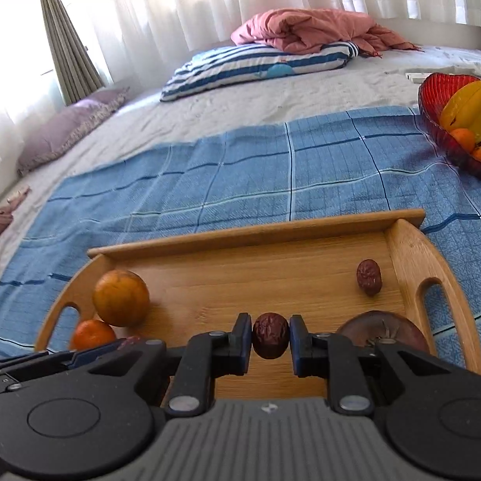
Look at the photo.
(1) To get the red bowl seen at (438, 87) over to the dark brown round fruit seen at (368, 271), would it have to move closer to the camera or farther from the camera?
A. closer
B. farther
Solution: A.
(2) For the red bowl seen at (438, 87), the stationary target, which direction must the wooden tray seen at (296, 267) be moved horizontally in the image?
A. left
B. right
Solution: B.
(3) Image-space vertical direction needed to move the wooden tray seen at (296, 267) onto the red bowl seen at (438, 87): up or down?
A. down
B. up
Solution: B.
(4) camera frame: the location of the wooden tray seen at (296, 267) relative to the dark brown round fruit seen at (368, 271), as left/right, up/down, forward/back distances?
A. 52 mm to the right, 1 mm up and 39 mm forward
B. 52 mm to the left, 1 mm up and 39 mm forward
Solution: B.
